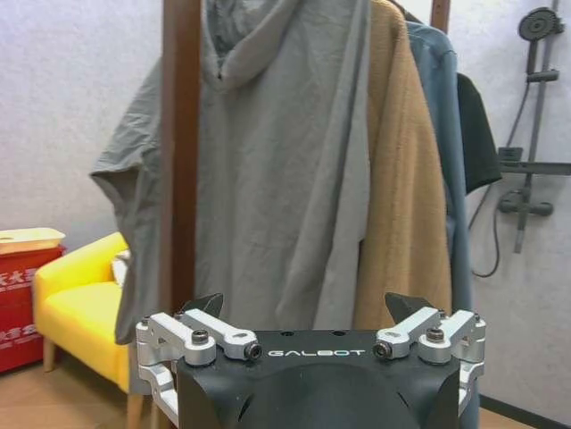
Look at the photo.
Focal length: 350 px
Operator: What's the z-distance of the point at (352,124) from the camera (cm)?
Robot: About 35.5 centimetres from the camera.
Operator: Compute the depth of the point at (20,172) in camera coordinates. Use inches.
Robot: Around 67.8 inches.
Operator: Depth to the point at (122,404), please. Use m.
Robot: Its depth is about 1.322 metres.
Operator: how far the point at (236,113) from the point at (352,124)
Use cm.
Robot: Close to 16.4 centimetres.
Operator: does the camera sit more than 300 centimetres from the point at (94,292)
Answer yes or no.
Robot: no
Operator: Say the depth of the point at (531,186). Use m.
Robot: Looks like 1.441 metres.
